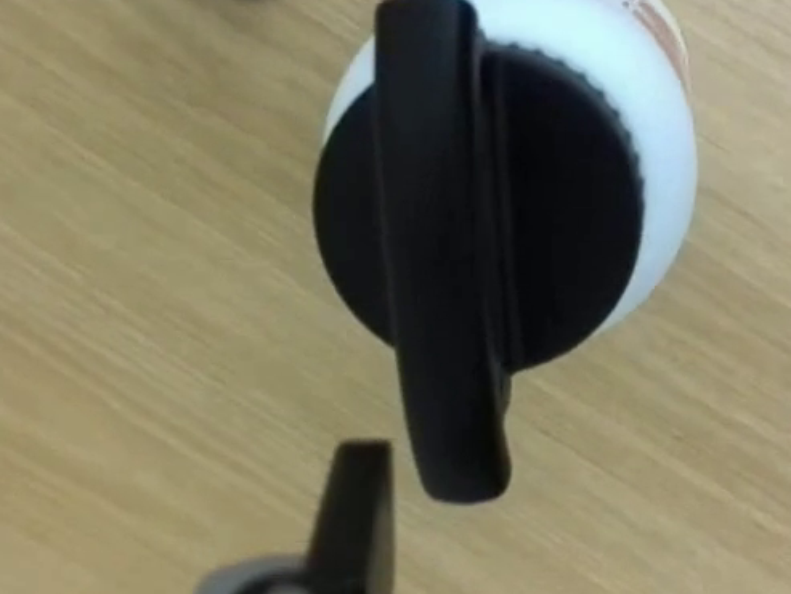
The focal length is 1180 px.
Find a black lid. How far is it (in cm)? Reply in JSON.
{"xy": [478, 231], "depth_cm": 20.1}
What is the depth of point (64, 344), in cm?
53.3
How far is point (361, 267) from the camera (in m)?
0.236
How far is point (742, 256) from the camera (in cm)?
47.3
